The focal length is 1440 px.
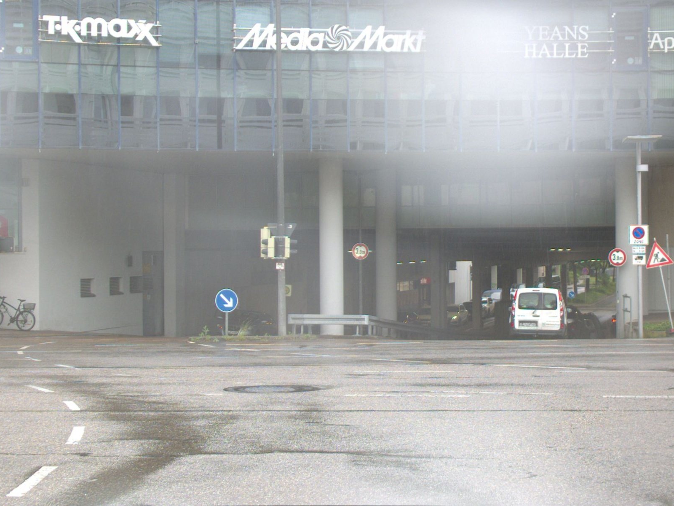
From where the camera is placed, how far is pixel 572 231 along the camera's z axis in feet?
212

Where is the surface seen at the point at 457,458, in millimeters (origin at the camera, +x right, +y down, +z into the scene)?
(952, 1616, 11422)

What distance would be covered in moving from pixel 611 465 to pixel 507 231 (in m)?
55.0

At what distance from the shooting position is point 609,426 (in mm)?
13537

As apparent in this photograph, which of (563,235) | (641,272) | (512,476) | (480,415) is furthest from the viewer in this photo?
(563,235)

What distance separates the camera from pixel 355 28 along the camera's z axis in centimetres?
4498

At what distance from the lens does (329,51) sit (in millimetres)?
45359

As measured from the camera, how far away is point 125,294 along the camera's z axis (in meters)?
53.6

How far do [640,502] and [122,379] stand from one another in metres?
12.4

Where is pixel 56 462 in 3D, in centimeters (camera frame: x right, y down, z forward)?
(-217, 161, 1117)

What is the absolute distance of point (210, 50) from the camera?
44503mm

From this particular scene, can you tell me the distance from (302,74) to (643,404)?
100 feet

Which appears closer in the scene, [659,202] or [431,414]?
[431,414]

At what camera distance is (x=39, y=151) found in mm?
44697

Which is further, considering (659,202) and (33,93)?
(659,202)

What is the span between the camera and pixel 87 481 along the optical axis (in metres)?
10.2

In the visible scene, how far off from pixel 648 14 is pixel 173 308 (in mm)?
22612

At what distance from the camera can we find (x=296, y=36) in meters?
44.7

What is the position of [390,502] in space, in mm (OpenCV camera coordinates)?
(334, 1539, 8985)

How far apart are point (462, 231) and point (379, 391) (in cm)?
4849

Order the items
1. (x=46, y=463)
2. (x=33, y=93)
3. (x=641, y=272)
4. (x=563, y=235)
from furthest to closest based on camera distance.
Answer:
(x=563, y=235) → (x=641, y=272) → (x=33, y=93) → (x=46, y=463)

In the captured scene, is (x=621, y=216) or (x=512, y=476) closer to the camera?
(x=512, y=476)

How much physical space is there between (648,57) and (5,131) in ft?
68.6
